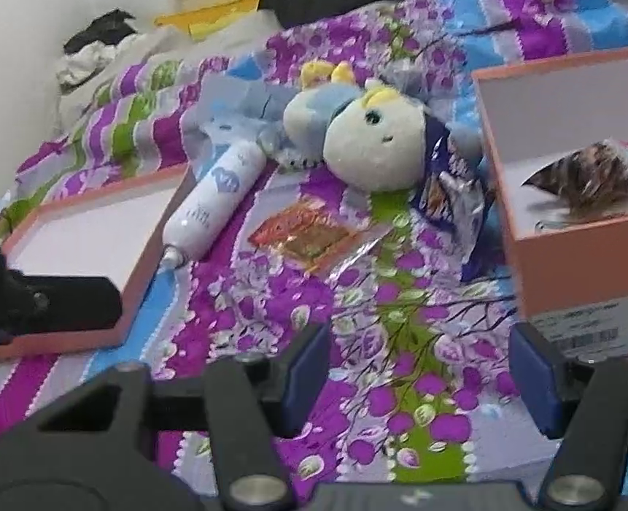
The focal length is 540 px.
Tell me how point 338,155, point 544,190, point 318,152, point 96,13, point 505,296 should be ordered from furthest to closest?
point 96,13, point 318,152, point 338,155, point 544,190, point 505,296

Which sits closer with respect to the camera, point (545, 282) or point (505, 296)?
point (545, 282)

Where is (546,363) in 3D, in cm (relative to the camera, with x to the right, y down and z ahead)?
(4.3, 2.1, 9.5)

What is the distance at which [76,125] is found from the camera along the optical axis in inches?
43.98

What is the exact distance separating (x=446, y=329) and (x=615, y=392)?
333 mm

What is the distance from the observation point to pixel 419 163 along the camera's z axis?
0.566m

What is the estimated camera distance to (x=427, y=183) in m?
0.571

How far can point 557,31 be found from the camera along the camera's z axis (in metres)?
0.734

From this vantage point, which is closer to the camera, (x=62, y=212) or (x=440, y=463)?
(x=440, y=463)

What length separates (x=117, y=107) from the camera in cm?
104.5

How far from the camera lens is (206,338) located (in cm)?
49.0

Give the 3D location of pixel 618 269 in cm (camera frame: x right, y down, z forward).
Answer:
(17.8, 1.1, 28.4)

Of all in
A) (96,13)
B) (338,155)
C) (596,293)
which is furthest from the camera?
(96,13)

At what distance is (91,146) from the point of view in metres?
1.017

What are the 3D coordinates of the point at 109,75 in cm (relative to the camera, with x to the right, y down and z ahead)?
(-55.0, -44.5, 128.5)

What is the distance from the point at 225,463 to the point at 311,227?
533 mm

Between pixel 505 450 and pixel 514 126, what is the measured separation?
40.2 centimetres

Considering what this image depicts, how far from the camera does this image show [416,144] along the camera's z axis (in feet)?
1.834

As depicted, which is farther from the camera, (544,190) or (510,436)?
(544,190)

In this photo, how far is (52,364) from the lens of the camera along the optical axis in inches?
20.62

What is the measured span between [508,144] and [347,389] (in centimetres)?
36.2

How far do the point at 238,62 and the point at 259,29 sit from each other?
26.9 cm

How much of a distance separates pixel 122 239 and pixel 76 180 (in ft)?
1.100
